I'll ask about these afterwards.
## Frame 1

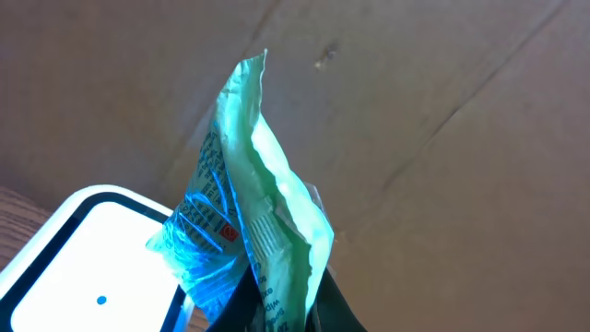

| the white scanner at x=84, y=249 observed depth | 15.5 cm |
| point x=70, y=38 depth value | 21.1 cm |
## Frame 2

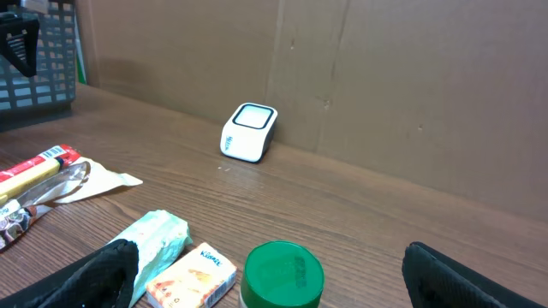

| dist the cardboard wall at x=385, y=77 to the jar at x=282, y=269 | 45.5 cm |
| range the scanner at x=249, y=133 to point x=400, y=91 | 30.5 cm |
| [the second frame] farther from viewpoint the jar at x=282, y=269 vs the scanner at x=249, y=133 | the scanner |
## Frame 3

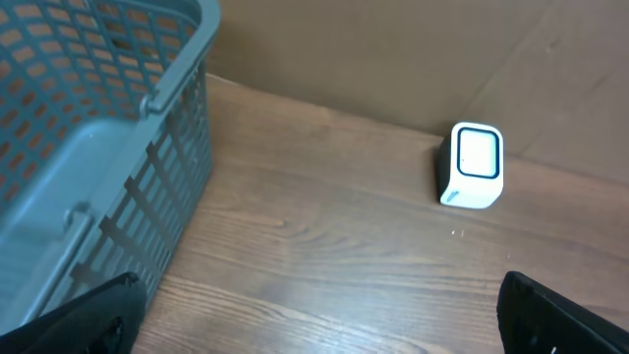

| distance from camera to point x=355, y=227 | 51.1 cm |
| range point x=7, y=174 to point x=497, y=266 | 72.2 cm |
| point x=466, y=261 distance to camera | 50.4 cm |
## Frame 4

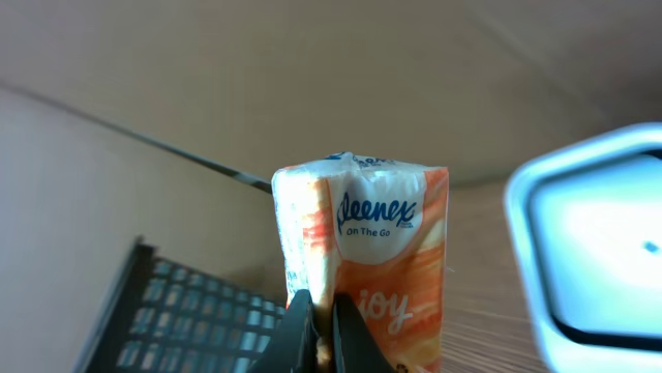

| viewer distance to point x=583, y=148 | 17.2 cm |
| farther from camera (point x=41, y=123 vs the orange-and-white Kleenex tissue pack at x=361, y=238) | point x=41, y=123 |
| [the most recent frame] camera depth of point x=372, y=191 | 8.8 cm |
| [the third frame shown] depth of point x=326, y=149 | 58.1 cm |
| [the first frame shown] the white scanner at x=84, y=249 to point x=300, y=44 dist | 17.7 cm |
